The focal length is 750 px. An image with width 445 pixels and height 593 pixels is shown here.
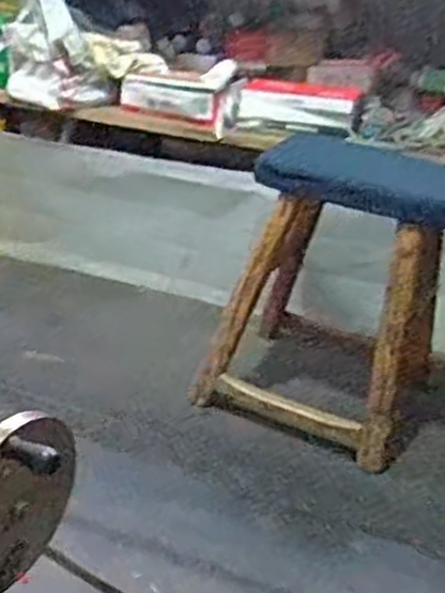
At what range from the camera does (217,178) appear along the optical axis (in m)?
1.666

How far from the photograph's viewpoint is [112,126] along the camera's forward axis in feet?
5.494

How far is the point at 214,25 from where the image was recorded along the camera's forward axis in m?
1.610

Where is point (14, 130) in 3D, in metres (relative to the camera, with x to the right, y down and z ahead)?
(-0.490, -0.381, 1.749)

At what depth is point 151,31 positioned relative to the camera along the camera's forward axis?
1651 millimetres

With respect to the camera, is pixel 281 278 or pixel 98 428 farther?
pixel 281 278

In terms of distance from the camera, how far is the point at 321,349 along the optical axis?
5.351ft

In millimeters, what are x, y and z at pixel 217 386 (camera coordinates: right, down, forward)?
(-14, 173, 1422)

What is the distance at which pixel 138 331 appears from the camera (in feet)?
5.938

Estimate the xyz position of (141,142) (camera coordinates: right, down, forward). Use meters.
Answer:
(-0.185, -0.329, 1.682)

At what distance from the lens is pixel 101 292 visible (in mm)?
1791

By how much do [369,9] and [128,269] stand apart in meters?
0.751

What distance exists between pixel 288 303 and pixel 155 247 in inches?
14.72

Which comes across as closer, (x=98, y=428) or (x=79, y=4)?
(x=98, y=428)

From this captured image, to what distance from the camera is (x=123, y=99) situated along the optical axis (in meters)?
1.635

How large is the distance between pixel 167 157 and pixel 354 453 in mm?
764

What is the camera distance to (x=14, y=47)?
5.342 feet

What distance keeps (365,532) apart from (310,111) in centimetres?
84.4

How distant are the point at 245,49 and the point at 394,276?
0.630 metres

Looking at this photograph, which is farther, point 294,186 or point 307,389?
point 307,389

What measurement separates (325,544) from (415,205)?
554 mm
